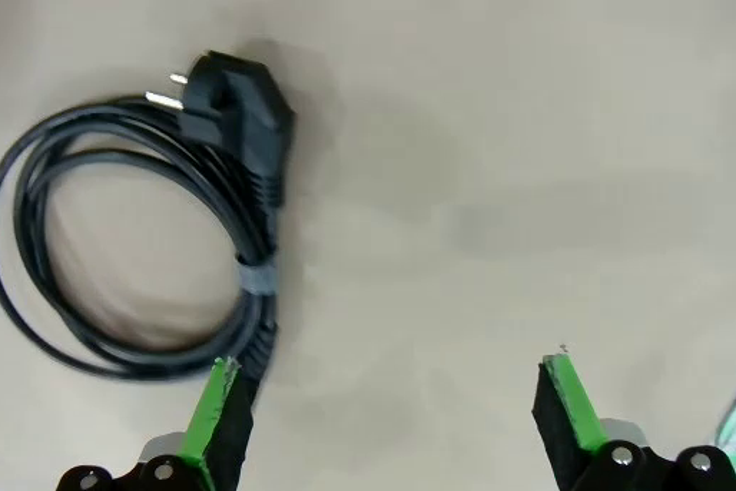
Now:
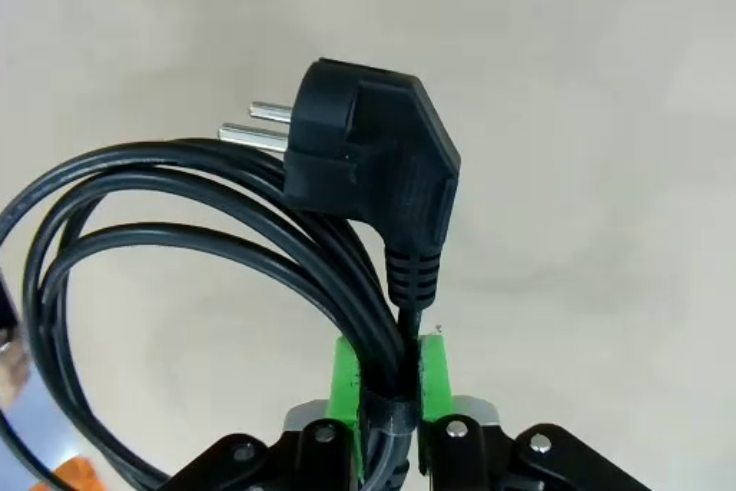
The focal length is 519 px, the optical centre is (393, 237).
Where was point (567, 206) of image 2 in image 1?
[506, 294]
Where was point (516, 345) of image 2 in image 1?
[418, 416]
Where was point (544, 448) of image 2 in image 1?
on the gripper
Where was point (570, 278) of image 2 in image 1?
[491, 363]
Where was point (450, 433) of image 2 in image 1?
on the gripper
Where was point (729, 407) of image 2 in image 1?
out of view
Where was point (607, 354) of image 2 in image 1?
[513, 436]
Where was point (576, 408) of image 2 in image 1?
[469, 477]
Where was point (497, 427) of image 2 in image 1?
on the gripper
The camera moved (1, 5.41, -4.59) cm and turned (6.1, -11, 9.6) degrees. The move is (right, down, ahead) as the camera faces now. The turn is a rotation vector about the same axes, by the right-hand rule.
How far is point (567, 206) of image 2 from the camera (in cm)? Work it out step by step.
In image 1: (506, 294)
Lens distortion: small
With the camera's turn undone = (506, 294) rotated by (-6.1, 11, -9.6) degrees = (633, 326)
Shift in y = 326 - 206 = 120 px
Pixels from centre = 326 - 237 = 89 px
Depth = (focal length * move down - pixels from centre * move ahead) / shift = (519 * 5.41 - 89 * (-4.59)) / 120 = (2807.79 - (-408.51)) / 120 = 3216.3 / 120 = 26.8 cm
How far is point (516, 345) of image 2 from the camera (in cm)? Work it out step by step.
In image 1: (418, 416)
Lens distortion: too large to triangulate
Estimated depth ~ 29.9 cm
